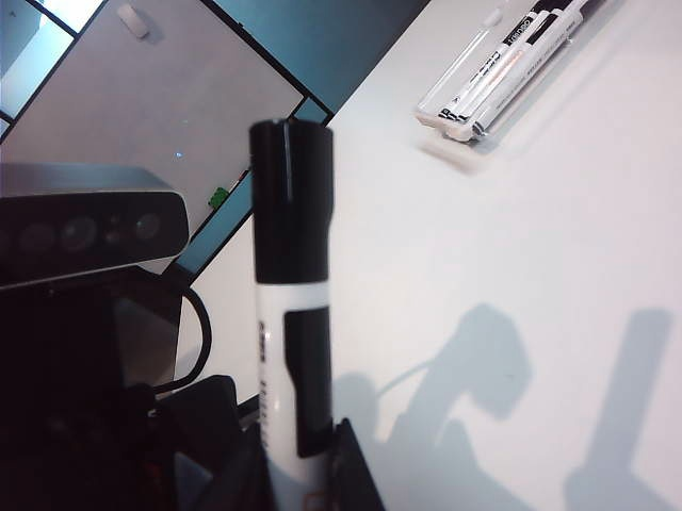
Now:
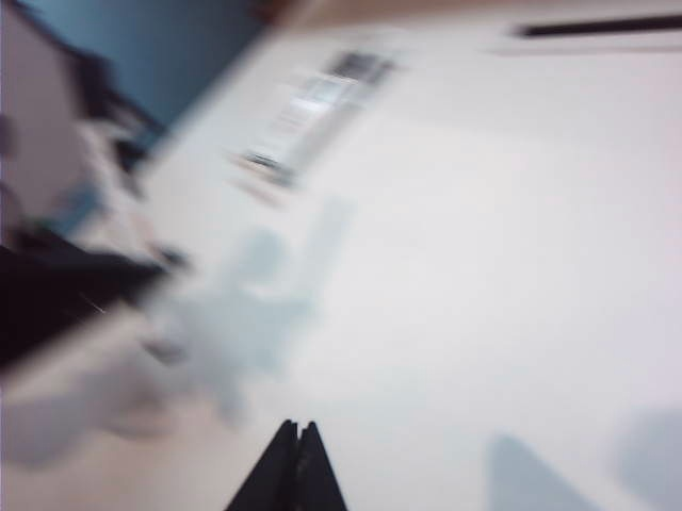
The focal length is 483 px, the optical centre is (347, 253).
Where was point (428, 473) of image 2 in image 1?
out of view
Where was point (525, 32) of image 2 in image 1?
out of view
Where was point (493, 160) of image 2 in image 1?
out of view
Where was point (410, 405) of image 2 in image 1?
out of view
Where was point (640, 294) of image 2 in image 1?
out of view
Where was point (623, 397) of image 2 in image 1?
out of view
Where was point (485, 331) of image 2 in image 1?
out of view
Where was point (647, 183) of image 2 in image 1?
out of view
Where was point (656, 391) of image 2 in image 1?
out of view
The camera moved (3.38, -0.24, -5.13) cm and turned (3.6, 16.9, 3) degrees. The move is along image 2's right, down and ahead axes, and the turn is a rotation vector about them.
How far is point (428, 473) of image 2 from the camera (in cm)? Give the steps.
Match in image 1: out of view, so can't triangulate
Depth by eye ≈ 20.7 cm
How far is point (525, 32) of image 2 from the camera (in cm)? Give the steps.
Match in image 1: out of view, so can't triangulate
Depth by eye ≈ 36.5 cm
